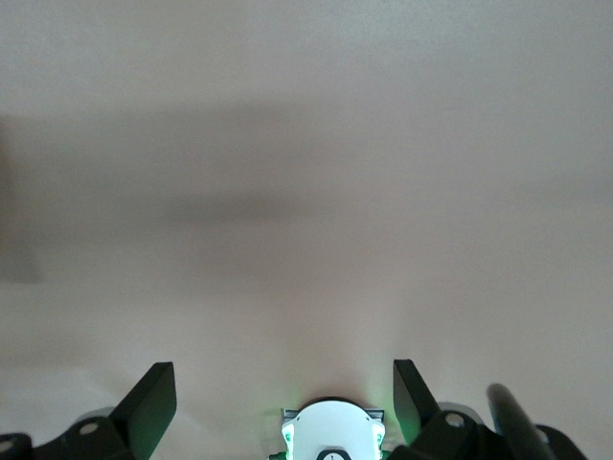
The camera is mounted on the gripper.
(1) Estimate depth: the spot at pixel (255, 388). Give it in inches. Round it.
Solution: 26 inches
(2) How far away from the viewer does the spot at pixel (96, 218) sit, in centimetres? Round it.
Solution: 53 centimetres
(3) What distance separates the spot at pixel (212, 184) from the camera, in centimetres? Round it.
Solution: 50 centimetres
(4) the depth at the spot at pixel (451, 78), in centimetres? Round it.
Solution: 43 centimetres
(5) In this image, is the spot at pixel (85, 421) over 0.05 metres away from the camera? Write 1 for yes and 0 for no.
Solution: 1
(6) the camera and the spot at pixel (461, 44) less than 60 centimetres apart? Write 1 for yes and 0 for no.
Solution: 1
